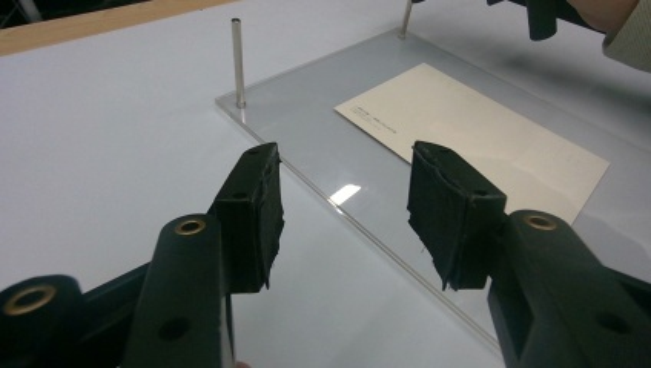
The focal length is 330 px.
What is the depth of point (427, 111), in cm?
29.1
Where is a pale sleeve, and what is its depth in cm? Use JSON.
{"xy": [627, 45], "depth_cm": 29.4}
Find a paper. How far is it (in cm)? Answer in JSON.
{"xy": [421, 108], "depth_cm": 29.3}
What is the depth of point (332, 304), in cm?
16.9
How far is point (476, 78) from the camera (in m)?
0.34
